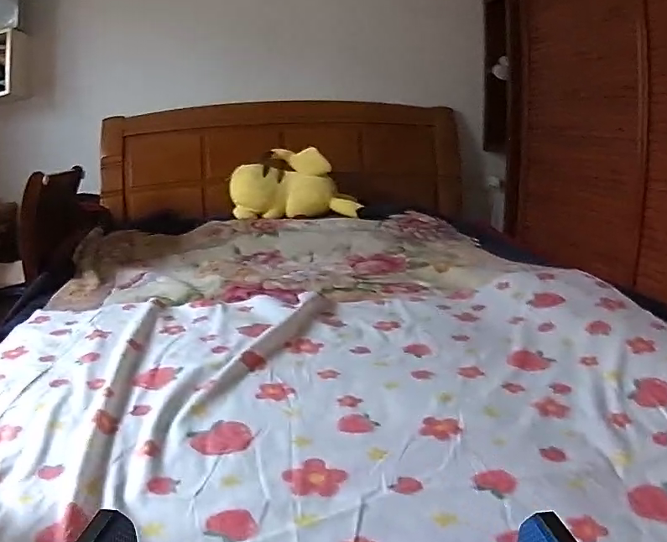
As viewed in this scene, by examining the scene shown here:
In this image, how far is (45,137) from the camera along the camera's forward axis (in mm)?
1802

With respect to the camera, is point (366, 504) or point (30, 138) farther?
point (30, 138)

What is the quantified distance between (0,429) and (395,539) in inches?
10.95

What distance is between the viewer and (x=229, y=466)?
0.289 meters

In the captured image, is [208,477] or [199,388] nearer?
[208,477]

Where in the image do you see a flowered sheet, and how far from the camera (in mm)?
[382, 476], 281 mm

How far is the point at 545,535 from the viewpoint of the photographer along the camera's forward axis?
0.093 meters

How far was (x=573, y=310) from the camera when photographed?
0.559 meters

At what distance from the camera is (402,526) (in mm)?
238

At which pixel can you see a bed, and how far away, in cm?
[499,393], 38.3 cm

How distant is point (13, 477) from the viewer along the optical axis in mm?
255

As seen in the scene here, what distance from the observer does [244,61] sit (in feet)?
6.213

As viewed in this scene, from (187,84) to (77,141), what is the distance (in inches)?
18.49

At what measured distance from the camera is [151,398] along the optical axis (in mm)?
366

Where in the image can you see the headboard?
(281,158)

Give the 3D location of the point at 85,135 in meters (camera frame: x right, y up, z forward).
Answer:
(-0.935, 0.561, 1.835)

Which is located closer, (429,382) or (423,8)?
(429,382)

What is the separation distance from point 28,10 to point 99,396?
2.080m

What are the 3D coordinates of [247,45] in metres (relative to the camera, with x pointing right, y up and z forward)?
(-0.321, 0.880, 1.883)

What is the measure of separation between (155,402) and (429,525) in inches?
8.61
